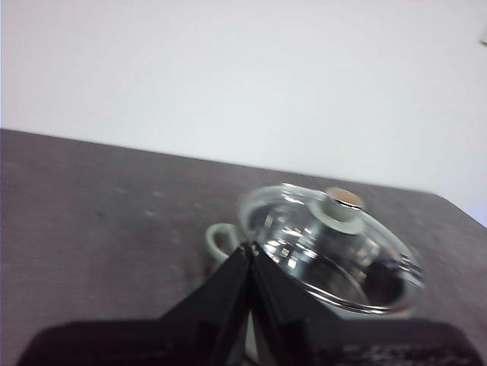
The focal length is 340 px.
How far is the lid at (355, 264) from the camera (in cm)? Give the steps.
Real size ≈ 22.8 cm
Edges: (269, 186), (403, 309)
Size in pixels = √((403 - 269)² + (309 - 186)²) = 182 px
Distance from the camera = focal length × real size / size in pixels = 340 × 22.8 / 182 = 42.6 cm
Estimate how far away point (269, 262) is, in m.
0.109
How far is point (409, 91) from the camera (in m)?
0.945
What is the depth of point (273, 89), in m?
0.833
